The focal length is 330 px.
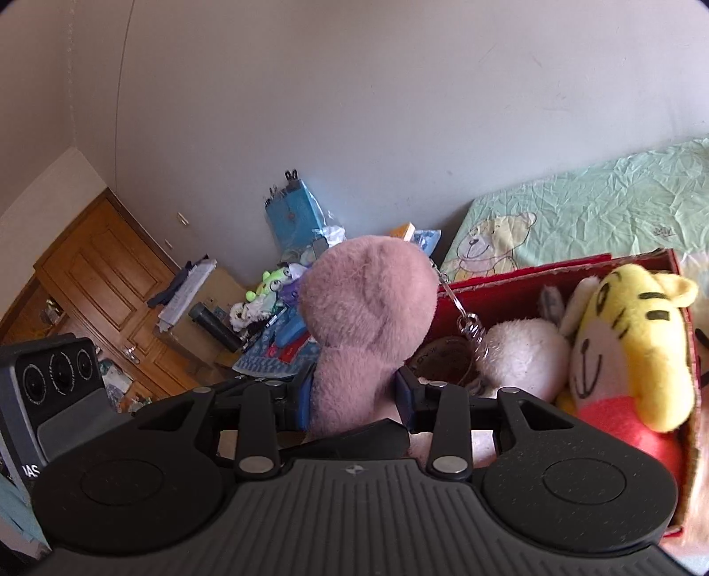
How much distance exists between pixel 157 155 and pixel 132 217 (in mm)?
1206

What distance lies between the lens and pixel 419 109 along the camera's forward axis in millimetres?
603

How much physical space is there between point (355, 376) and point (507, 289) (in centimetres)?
19.6

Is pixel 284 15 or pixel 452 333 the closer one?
pixel 452 333

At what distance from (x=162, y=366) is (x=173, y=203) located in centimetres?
135.0

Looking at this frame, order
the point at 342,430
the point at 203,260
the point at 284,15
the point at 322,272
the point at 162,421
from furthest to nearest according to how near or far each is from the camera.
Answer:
1. the point at 203,260
2. the point at 284,15
3. the point at 322,272
4. the point at 342,430
5. the point at 162,421

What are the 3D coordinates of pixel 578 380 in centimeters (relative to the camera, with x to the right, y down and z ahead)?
(14.2, 6.0, 17.2)

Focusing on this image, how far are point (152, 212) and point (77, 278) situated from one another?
0.890 m

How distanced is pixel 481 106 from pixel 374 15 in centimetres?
27.4

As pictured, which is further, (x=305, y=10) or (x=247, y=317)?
(x=247, y=317)

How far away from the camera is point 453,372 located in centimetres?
34.2

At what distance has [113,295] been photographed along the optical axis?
2.007m

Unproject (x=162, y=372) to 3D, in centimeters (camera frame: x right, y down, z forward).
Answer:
(-149.1, 65.2, 217.7)

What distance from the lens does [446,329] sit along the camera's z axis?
35.1 cm

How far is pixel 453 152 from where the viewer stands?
64.2cm

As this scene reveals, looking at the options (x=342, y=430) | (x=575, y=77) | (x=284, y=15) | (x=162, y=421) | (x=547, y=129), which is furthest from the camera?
(x=284, y=15)

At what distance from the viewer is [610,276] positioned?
163 millimetres

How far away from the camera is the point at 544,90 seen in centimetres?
43.8

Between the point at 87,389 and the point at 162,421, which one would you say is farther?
the point at 87,389

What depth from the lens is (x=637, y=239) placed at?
0.314m

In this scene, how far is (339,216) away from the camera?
978 mm

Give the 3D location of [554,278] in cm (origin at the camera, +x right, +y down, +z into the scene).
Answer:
(15.7, -0.7, 23.0)

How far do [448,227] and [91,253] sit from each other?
251.0 centimetres
